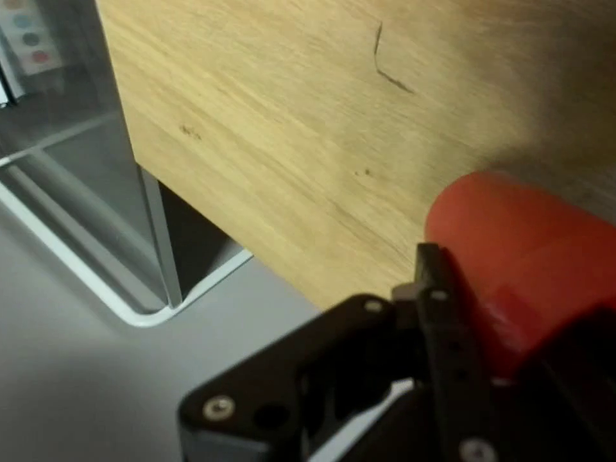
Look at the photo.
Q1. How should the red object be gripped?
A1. Gently and evenly, from both sides.

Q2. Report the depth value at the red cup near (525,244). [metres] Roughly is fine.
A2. 0.13 m.

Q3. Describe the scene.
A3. A black gripper is next to a rounded red object on a light wooden surface with a few dark marks. To the left, beyond the wood's edge, are a dark glossy panel and a pale rounded frame. A plain grey area fills the lower left.

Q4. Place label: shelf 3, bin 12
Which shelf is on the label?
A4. Shelf 3

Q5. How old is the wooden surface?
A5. The photo can't show how old the wooden surface is.

